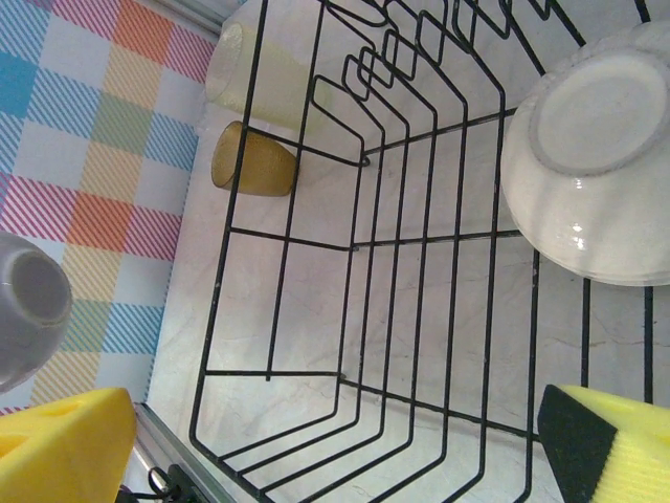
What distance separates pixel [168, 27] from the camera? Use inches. 29.7 inches
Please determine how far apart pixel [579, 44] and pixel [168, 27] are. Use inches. 29.3 inches
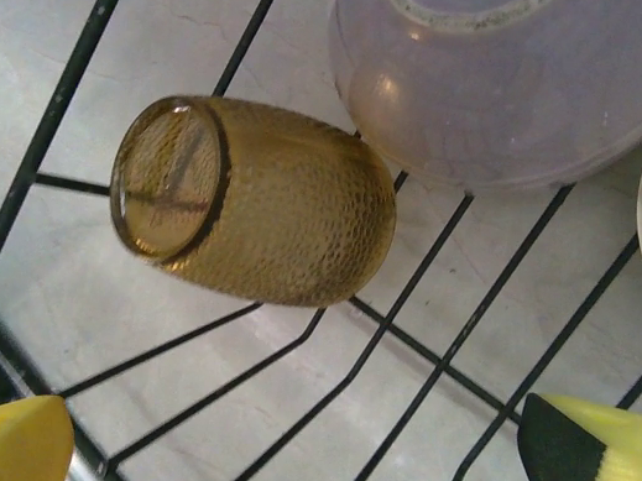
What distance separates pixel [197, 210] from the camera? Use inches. 5.0 inches
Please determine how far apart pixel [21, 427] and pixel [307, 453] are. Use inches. 6.7 inches
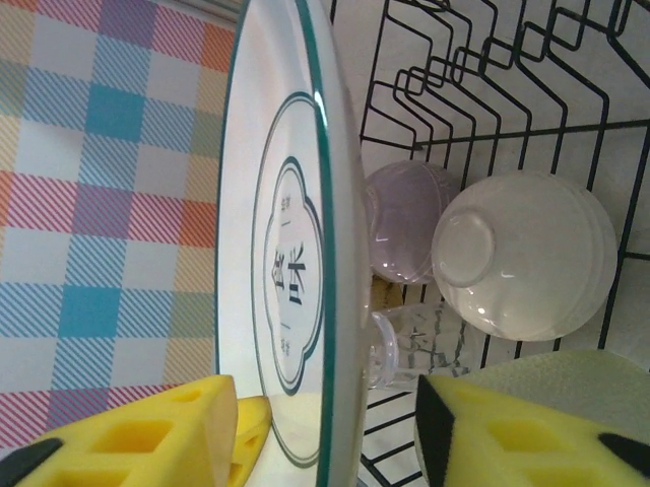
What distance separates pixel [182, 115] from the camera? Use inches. 29.6 inches
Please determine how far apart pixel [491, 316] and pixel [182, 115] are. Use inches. 27.2 inches
